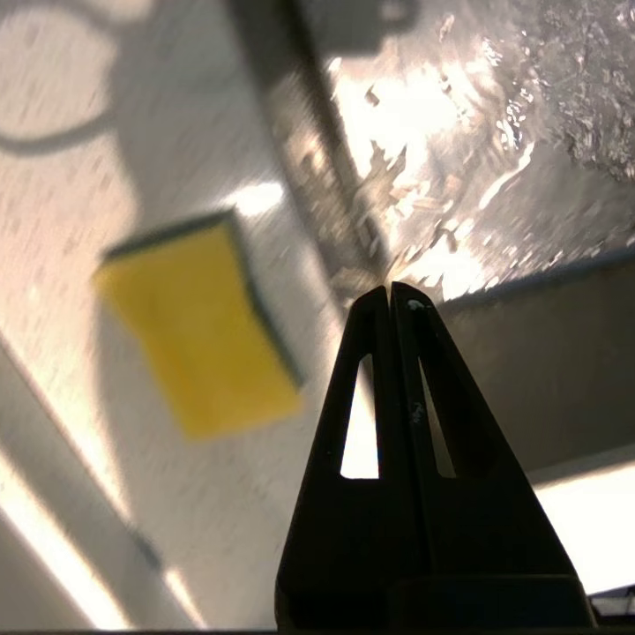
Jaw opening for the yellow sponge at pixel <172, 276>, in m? That'd be about 0.05 m.
